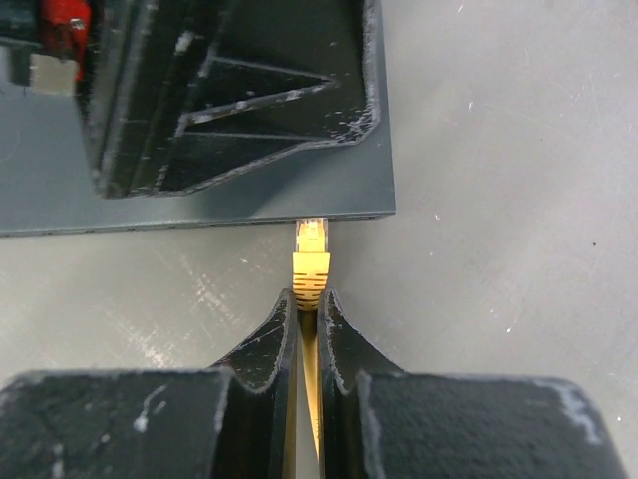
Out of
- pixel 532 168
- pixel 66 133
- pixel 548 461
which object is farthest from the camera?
pixel 532 168

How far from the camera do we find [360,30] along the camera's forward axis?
8.5cm

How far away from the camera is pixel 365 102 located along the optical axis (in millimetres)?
112

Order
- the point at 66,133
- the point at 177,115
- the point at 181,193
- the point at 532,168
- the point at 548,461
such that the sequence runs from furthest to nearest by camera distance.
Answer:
the point at 532,168 > the point at 66,133 > the point at 181,193 > the point at 177,115 > the point at 548,461

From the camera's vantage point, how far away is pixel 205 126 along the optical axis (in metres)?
0.09

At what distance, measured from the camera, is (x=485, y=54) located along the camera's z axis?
17.7cm

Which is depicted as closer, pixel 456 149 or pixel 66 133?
pixel 66 133

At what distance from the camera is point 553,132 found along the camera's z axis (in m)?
0.17

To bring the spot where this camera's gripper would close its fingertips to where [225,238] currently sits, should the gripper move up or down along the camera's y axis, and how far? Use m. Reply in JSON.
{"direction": "up", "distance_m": 0.022}

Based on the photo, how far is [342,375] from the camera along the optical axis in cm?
7.1

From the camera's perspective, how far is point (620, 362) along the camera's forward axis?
6.39 inches

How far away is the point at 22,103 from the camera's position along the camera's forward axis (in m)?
0.13

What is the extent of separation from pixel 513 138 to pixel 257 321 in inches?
5.37

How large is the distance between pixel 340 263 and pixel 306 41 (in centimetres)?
9.2

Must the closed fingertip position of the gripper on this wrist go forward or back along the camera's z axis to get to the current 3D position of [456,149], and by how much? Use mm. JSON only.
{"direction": "forward", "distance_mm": 20}

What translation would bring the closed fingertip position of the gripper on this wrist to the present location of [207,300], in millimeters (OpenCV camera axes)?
(-39, 2, 3)

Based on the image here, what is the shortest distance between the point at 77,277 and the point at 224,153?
9.5 centimetres

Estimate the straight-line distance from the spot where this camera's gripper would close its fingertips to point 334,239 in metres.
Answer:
0.03

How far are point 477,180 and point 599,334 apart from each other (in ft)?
0.27

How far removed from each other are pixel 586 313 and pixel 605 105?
97 mm

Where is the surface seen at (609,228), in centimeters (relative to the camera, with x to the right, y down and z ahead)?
(12.9, -0.7, 17.1)

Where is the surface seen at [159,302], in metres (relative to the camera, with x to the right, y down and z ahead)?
(-0.062, 0.023, 0.150)

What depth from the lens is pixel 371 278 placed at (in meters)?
0.16

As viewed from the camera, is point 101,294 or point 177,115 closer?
point 177,115

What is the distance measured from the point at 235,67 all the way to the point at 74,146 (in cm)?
8.5

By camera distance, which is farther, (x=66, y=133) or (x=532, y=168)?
(x=532, y=168)

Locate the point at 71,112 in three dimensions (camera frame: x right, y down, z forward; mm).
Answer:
(-84, -44, 131)
